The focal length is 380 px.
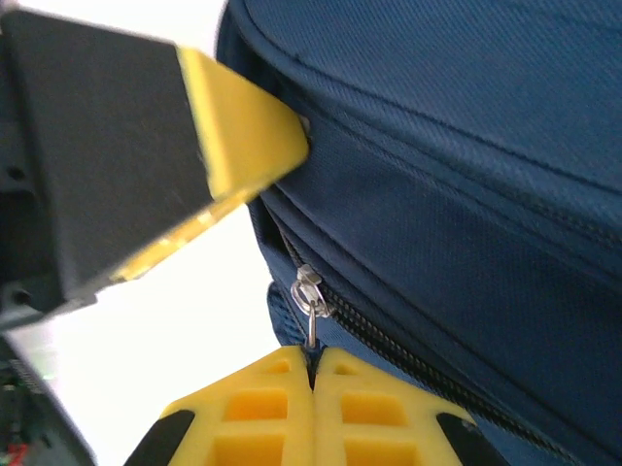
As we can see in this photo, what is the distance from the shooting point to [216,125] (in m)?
0.082

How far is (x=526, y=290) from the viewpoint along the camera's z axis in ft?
0.275

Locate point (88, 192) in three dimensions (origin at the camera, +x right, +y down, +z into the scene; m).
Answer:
(-0.044, -0.008, 0.075)

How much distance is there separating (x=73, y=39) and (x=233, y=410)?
7.9cm

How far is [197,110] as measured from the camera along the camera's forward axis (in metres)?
0.082

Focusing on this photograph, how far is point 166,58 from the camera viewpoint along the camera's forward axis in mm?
82

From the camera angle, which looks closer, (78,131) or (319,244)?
(78,131)

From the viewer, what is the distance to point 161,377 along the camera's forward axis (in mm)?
270

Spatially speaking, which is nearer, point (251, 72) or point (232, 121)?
point (232, 121)

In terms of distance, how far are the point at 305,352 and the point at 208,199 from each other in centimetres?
4.1

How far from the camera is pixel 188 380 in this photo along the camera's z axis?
0.260 meters

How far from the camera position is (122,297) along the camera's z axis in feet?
0.947

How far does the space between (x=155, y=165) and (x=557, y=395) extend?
100 mm

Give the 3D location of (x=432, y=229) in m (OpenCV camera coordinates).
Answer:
(0.030, -0.001, 0.094)

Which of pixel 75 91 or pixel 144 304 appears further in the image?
pixel 144 304

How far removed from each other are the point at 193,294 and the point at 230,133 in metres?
0.196

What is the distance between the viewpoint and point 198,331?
25.8cm
